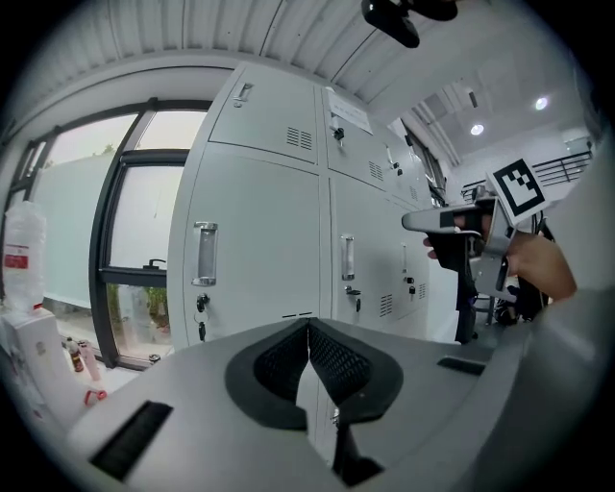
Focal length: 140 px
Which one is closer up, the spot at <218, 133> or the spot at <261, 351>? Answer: The spot at <261, 351>
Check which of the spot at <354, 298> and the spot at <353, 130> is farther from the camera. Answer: The spot at <353, 130>
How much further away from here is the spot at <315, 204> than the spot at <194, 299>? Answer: 12 cm
